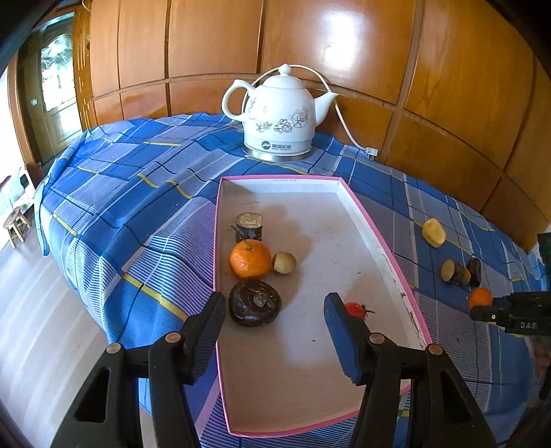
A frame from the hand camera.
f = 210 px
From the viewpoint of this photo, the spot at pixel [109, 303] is 6.7 in away.
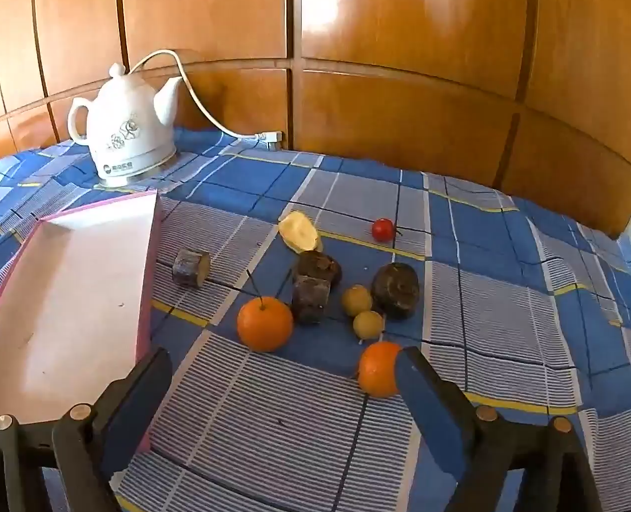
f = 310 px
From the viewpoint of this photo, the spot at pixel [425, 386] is 3.4 in away.
